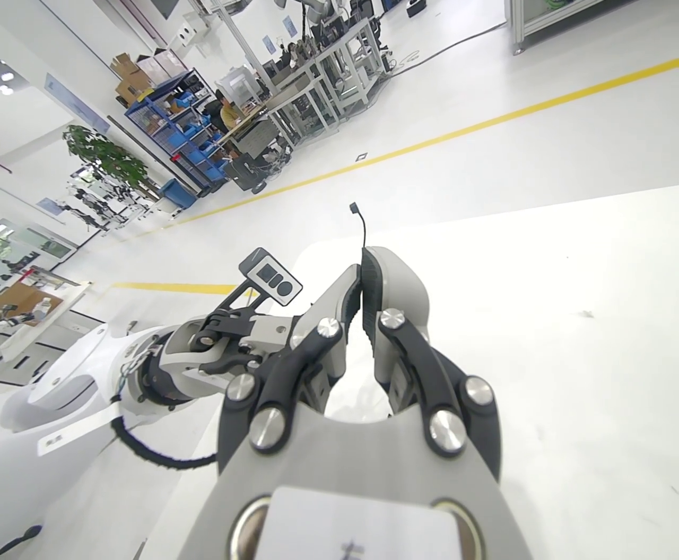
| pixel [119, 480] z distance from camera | 1.325 m |
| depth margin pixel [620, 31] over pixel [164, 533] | 1.384 m |
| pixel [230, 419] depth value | 0.063 m |
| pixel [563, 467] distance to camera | 0.198 m |
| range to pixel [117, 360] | 0.193 m |
